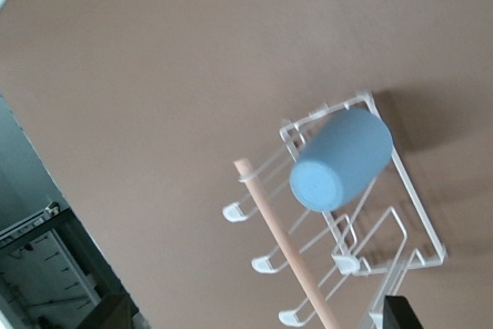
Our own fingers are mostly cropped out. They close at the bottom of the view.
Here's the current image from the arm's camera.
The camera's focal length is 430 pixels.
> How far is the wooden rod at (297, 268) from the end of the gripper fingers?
25.4 centimeters
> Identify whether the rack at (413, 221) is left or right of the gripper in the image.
right
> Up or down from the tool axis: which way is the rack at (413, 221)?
down
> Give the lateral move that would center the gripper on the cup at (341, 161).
right 6.0 centimeters
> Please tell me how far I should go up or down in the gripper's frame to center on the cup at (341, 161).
up 4.1 centimeters
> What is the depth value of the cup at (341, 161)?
37.1 centimeters
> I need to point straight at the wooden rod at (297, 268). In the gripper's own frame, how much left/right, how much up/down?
right 2.3 centimeters and down 6.5 centimeters
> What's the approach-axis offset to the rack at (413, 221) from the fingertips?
36.7 centimeters
